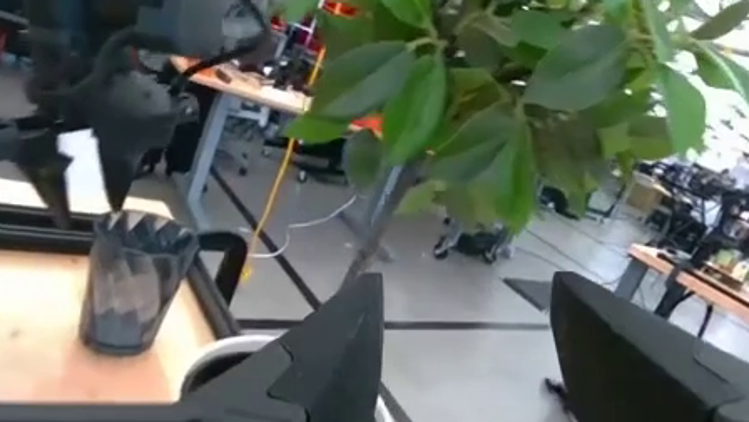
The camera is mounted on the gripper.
Does the dark tumbler cup seen at column 146, row 248 lie farther from the camera than the plant pot seen at column 228, row 349, or closer to it?
farther
If the robot picked up the dark tumbler cup seen at column 146, row 248, which way would it have to carry it in the image to reach the plant pot seen at column 228, row 349, down or up?
down
With the wrist camera held in place, toward which side should the plant pot seen at column 228, row 349 be moved to centre it horizontally in the image?
right
